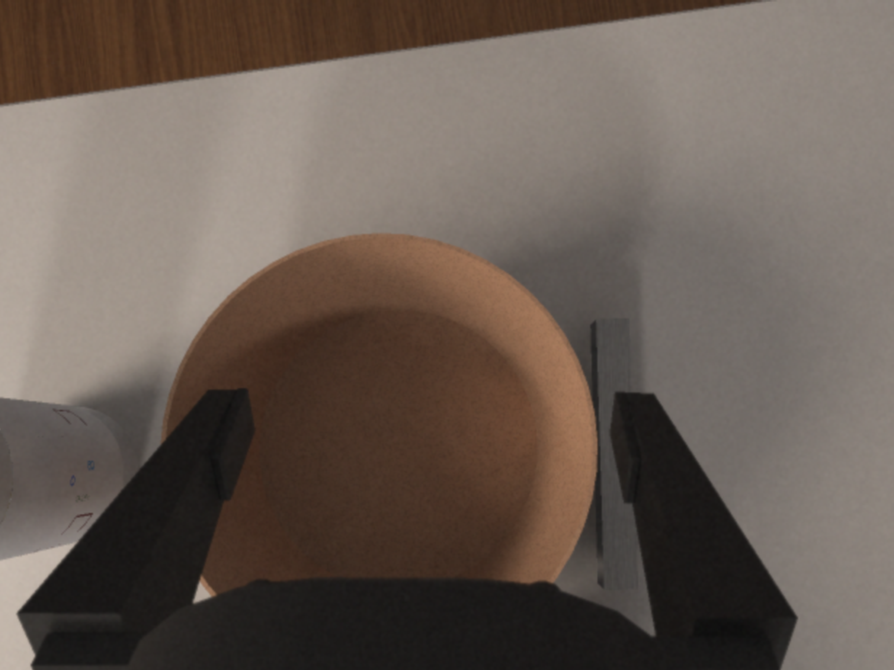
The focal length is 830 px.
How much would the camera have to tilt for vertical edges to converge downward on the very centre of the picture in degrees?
~8 deg
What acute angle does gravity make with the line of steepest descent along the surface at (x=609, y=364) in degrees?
~90 deg
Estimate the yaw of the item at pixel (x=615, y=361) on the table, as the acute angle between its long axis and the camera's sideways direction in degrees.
~90 deg
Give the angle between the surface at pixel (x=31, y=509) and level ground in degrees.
~90 deg
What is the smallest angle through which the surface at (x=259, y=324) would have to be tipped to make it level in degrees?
~81 deg
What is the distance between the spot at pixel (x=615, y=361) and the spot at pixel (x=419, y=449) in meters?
~0.088 metres
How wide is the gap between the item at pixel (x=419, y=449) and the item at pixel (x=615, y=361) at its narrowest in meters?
~0.020 metres
